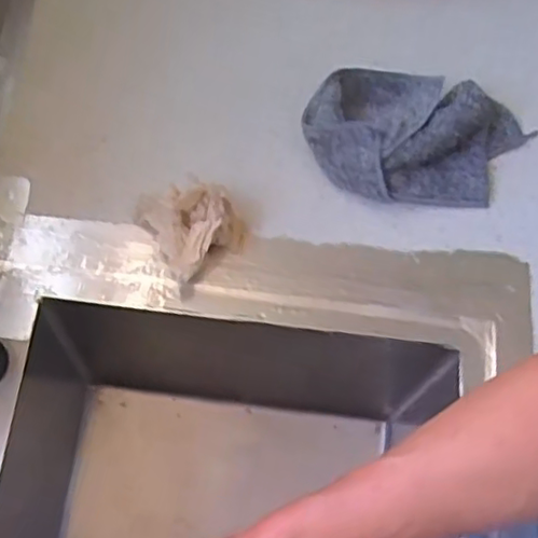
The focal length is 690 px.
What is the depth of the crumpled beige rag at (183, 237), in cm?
56.6
